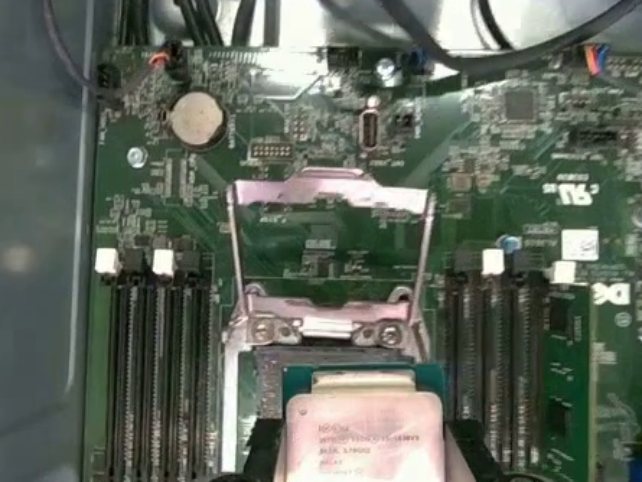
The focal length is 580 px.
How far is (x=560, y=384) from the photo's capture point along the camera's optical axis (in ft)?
0.632

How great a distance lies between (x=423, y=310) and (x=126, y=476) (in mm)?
125

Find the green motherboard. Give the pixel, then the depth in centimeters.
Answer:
[566,155], 21.4 centimeters

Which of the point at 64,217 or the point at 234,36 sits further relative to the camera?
the point at 234,36

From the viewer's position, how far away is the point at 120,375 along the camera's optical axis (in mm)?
215

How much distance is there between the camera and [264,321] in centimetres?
21.1

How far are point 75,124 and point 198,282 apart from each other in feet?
0.241

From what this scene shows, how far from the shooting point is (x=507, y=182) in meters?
0.214

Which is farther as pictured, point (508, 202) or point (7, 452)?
point (508, 202)

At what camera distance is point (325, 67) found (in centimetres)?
21.9

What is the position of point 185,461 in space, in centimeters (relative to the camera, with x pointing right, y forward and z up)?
(-5.0, 21.4, -8.1)

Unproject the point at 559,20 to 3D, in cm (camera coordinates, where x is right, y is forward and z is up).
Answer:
(9.8, 22.8, 9.0)

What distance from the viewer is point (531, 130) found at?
21.5cm

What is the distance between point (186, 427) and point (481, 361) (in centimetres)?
11.1

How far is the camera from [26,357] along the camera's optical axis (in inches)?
7.21

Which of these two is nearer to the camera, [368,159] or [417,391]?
[417,391]

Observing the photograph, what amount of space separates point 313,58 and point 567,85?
98 mm

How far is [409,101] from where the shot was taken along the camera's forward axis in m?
0.217
